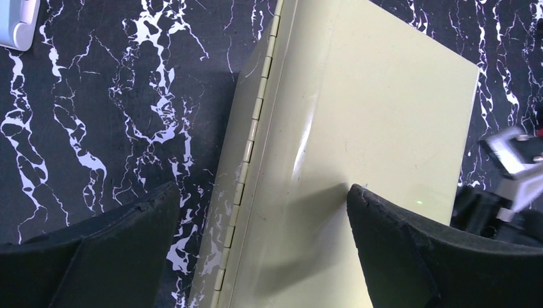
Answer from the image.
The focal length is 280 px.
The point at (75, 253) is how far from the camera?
66 mm
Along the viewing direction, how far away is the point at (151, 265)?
112 mm
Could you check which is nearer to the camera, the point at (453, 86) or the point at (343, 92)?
The point at (343, 92)
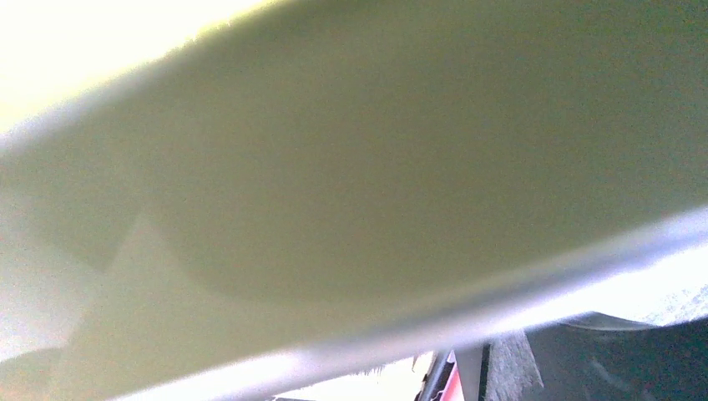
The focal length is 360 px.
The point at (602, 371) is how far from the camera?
56 mm
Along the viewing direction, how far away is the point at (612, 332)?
51 mm
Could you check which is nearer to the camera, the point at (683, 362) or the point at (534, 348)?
The point at (683, 362)
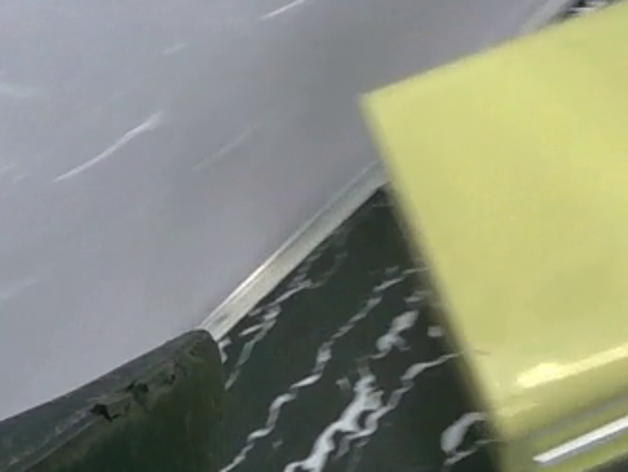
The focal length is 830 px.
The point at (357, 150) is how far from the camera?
560 mm
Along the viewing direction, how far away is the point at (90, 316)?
480 mm
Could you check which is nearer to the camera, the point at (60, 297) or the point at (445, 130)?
The point at (445, 130)
